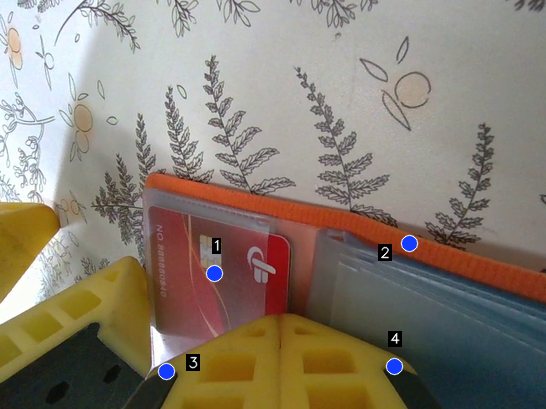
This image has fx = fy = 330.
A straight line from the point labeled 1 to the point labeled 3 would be 45 millimetres long.
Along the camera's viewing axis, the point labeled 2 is 75 millimetres out.
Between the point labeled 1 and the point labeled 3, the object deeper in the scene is the point labeled 1.
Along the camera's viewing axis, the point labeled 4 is 63 millimetres out.
